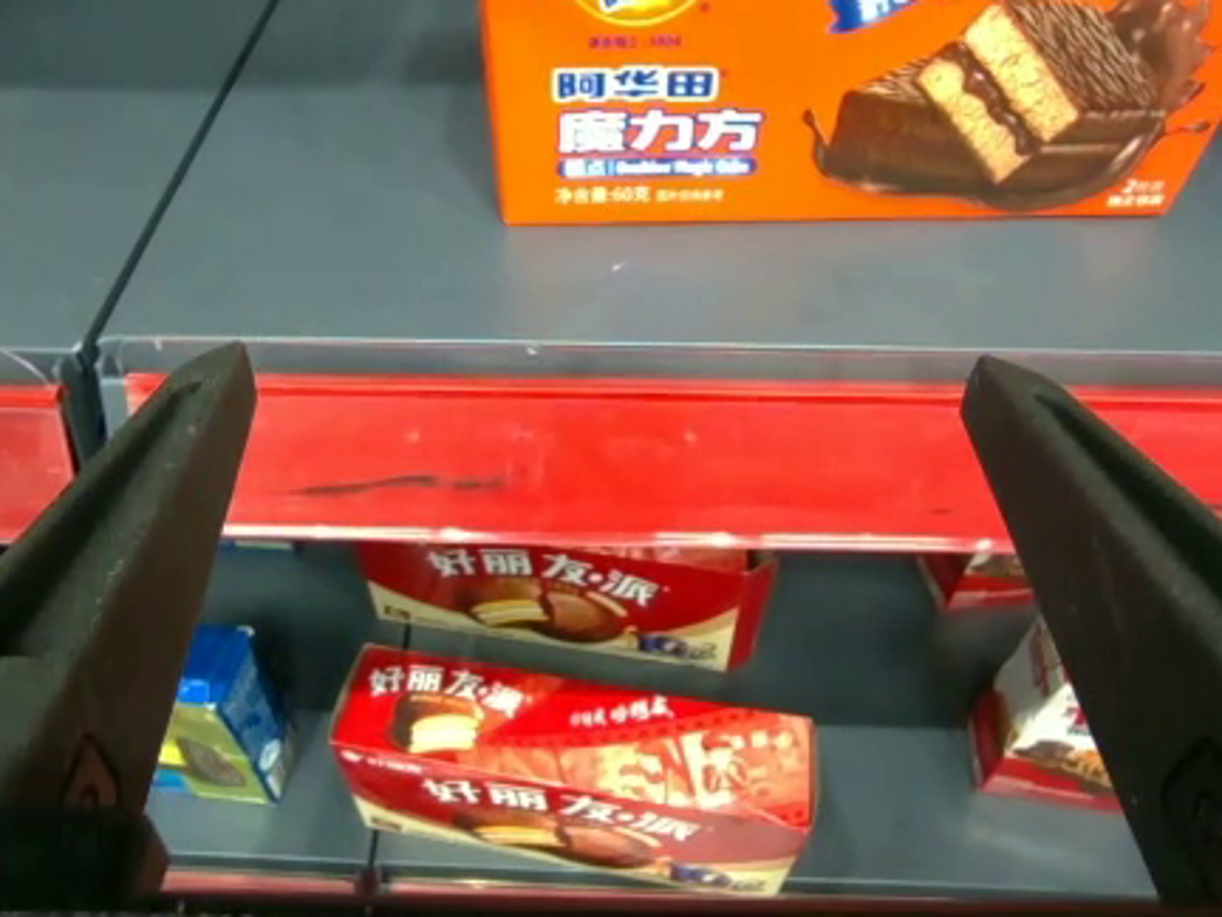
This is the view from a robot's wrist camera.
- the orange chocolate box at (646, 785) distance from lens: 46 cm
- the orange chocolate box at (646, 785) len: 25 cm
